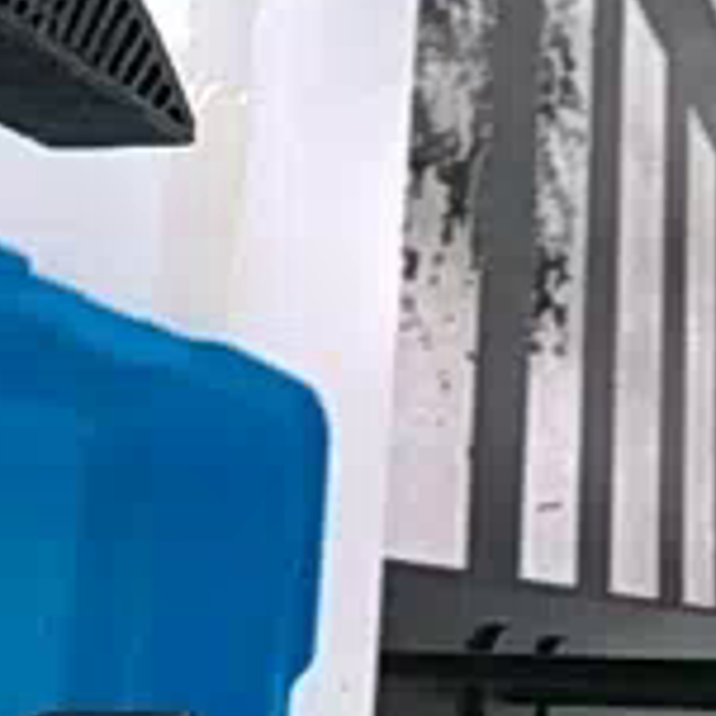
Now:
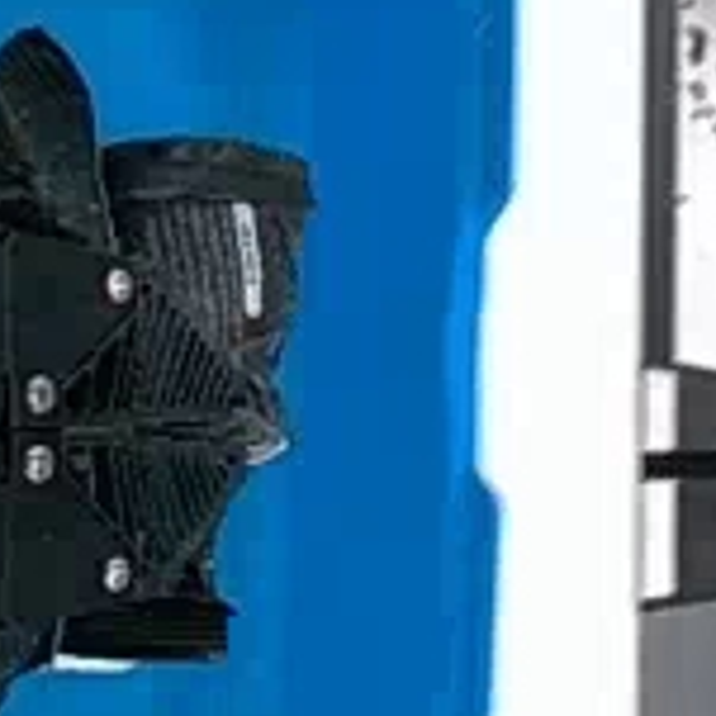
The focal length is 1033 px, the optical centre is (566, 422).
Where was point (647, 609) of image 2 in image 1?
out of view
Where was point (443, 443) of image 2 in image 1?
out of view
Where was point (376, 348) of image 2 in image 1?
out of view
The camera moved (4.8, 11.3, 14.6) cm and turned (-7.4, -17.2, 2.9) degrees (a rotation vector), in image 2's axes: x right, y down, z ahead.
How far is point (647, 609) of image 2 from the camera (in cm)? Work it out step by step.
Same point in image 1: out of view, so can't triangulate
Estimated depth ≈ 184.9 cm
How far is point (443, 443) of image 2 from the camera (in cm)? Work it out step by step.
Same point in image 1: out of view, so can't triangulate
Estimated depth ≈ 29.5 cm
